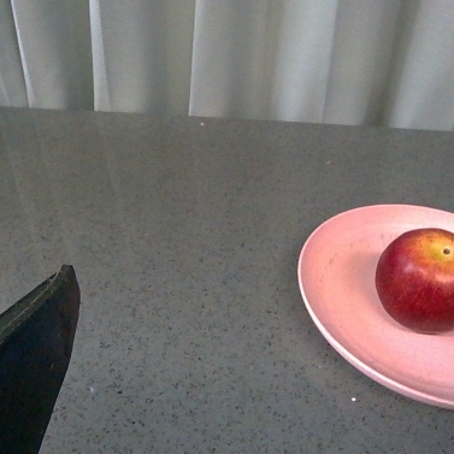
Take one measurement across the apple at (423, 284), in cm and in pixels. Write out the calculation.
True span ≈ 8.0 cm
Edges: (409, 328), (442, 229)
Span in pixels = √((442 − 409)² + (328 − 229)²) = 104 px
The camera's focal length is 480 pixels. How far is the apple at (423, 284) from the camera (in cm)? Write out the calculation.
Distance = focal length × true span / span in pixels = 480 × 8.0 / 104 = 36.9 cm
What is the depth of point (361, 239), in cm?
48.0
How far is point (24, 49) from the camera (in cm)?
71.7
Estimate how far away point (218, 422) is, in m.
0.324
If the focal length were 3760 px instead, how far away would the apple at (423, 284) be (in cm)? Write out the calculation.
Distance = focal length × true span / span in pixels = 3760 × 8.0 / 104 = 289.2 cm
